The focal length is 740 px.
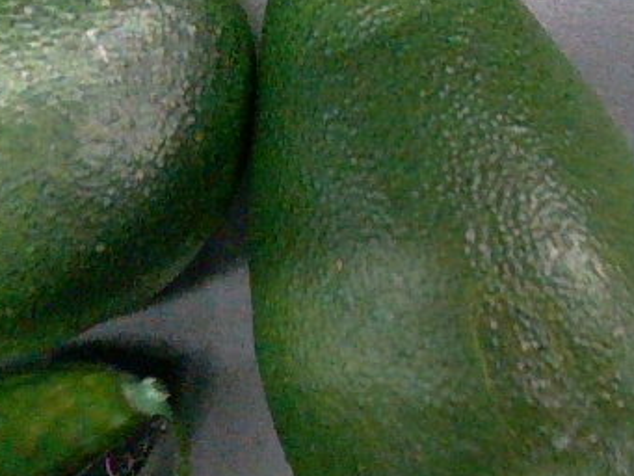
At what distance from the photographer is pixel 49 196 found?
0.262 ft

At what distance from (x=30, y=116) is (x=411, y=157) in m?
0.04

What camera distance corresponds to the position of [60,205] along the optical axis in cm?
8.1

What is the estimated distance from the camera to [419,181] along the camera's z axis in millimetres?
73

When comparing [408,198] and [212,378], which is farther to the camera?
[212,378]

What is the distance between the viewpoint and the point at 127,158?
0.08 metres

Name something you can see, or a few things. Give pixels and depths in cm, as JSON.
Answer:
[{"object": "avocado", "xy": [475, 294], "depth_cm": 7.2}]

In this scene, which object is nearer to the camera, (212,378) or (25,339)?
(25,339)

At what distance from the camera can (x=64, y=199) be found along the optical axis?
0.265 feet

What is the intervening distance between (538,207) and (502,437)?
2.3 cm

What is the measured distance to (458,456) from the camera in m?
0.07

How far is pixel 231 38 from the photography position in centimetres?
8.9

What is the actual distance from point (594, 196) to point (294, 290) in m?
0.03

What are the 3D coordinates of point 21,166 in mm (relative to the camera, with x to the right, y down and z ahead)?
(-29, -7, 78)

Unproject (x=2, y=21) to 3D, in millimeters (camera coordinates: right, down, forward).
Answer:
(-30, -21, 77)

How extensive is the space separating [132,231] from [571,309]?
0.159 ft

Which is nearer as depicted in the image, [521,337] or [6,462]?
[521,337]

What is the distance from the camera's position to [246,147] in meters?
0.10
